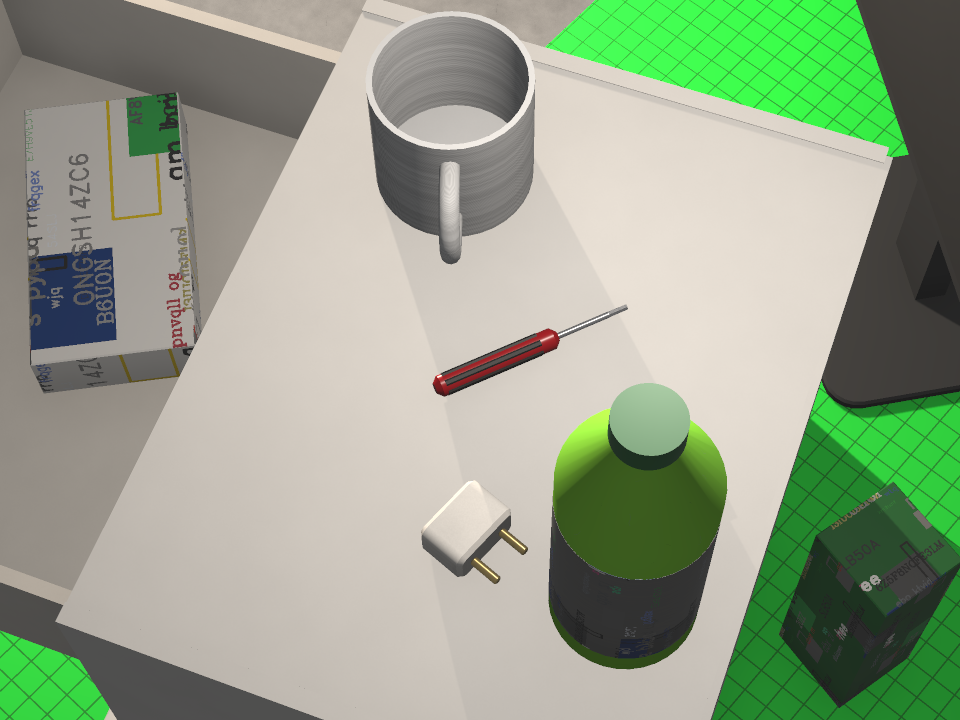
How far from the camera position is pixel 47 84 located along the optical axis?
1152mm

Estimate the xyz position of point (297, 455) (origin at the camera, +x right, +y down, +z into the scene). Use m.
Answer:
(-0.087, 0.046, 0.896)

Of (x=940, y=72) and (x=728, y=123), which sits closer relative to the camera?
(x=728, y=123)

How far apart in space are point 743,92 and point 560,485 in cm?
94.6

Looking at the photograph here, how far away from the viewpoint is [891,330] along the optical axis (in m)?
1.501

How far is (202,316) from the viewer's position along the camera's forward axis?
1.074 meters

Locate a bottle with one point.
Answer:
(633,528)

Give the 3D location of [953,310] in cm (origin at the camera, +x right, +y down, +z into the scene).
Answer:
(38.0, -4.0, 150.8)

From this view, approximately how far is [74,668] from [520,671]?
0.638 meters

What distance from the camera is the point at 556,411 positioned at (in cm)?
90.5

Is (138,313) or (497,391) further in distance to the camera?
(138,313)

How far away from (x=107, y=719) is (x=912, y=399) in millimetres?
666

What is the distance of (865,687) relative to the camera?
53.85 inches

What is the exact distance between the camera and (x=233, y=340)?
925 millimetres

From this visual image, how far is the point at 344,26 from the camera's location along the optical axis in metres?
2.754

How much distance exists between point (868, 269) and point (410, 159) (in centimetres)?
72.0

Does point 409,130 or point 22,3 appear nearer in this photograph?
point 409,130

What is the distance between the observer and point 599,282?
36.91 inches
